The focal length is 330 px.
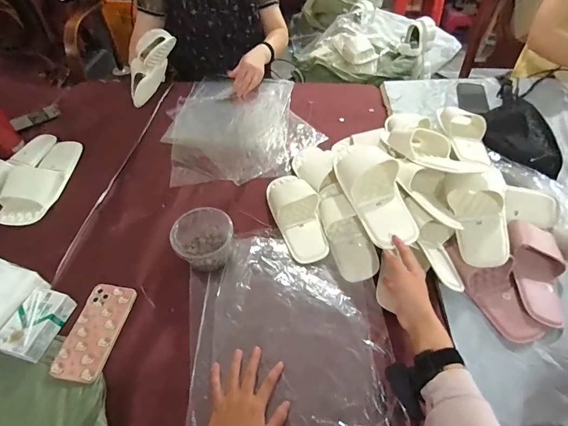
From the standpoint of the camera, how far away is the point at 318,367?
1.780 feet

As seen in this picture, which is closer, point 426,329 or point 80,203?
point 426,329

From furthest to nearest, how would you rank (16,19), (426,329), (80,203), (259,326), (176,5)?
(16,19) > (176,5) > (80,203) > (259,326) > (426,329)

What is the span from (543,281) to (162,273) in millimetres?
691

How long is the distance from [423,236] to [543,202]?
0.225 m

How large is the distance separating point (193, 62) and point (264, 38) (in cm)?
25.3

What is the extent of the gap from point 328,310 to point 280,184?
30.4cm

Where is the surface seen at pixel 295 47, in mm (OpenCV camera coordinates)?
(49, -680, 1370)

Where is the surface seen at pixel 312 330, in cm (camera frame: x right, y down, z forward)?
(5.0, 20.3, 57.8)

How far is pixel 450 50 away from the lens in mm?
1232

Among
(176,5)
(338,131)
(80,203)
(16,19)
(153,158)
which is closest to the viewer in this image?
(80,203)

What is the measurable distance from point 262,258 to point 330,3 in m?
1.938

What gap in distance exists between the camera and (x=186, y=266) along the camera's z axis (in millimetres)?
647

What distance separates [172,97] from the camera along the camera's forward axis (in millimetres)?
995

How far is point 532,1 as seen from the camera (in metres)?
1.223

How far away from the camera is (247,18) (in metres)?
1.074

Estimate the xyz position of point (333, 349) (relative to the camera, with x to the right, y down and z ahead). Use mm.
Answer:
(83, 227, 554)

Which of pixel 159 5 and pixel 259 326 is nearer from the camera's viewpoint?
pixel 259 326

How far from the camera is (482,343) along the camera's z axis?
56.1 centimetres

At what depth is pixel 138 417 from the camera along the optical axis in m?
0.503

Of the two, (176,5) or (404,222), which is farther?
(176,5)

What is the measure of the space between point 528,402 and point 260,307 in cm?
43.6

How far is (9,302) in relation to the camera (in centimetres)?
55.6
